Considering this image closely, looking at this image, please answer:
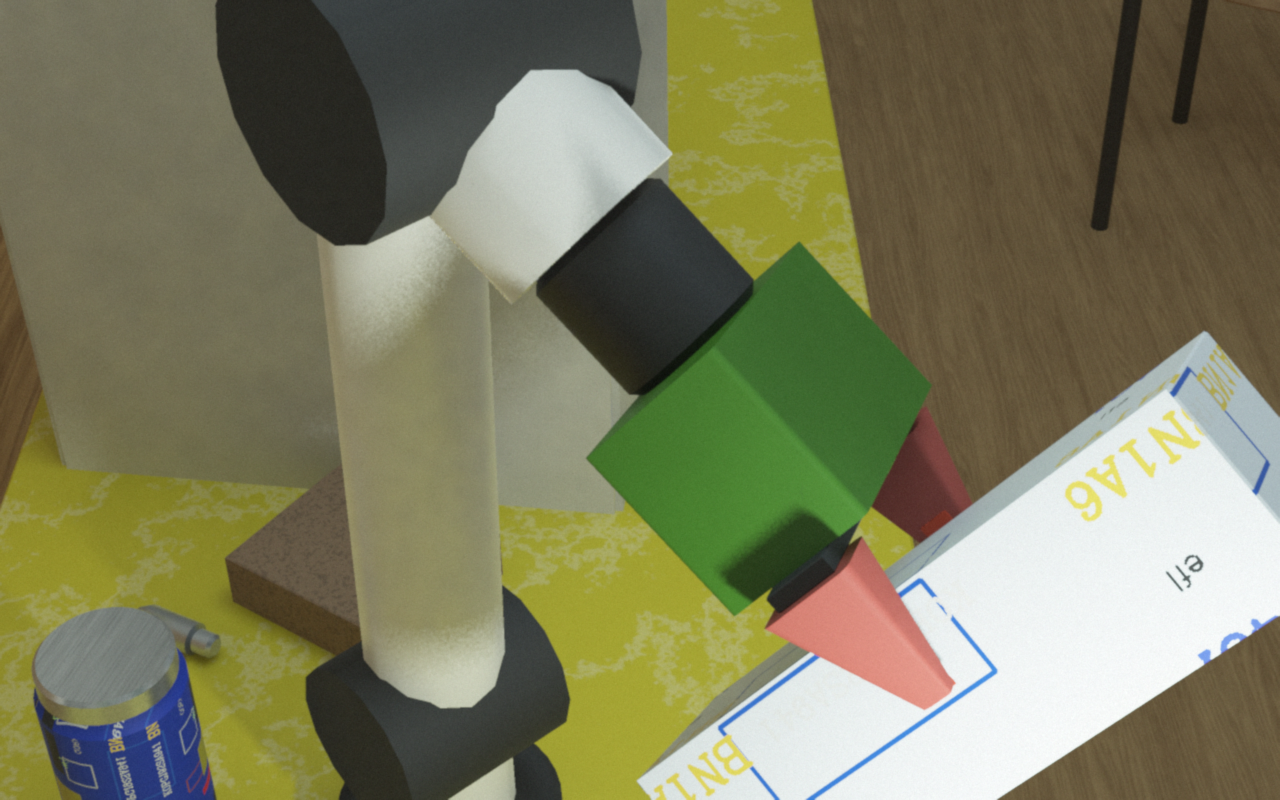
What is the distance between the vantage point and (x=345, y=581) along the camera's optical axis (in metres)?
1.10

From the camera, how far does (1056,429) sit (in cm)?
274.9

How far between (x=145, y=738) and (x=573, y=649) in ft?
0.92

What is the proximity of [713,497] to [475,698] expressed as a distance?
0.38 metres

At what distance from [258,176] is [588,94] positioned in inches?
21.77

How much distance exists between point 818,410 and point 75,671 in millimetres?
475

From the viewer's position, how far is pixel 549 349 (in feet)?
3.70

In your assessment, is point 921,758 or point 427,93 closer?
point 427,93

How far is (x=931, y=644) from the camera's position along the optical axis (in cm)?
57.0

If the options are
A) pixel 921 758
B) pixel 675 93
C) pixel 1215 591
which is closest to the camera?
pixel 1215 591

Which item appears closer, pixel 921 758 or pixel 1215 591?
pixel 1215 591

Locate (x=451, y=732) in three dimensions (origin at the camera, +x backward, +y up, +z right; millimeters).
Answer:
(-896, -150, -85)

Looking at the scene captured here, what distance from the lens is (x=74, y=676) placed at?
89.9 cm

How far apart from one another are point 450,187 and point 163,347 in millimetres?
649

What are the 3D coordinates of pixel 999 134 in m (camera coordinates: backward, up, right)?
(-3.374, 0.450, 0.609)

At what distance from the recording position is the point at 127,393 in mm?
1196

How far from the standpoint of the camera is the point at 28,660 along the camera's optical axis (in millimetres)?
1111

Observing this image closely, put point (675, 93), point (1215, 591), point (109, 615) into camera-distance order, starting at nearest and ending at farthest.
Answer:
point (1215, 591) < point (109, 615) < point (675, 93)

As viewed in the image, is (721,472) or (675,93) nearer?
(721,472)

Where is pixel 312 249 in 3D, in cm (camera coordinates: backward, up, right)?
(-111.0, 8.4, -18.3)

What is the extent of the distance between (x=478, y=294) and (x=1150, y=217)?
8.404ft

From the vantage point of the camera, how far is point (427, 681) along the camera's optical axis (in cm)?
88.4

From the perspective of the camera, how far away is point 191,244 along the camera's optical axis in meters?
1.12
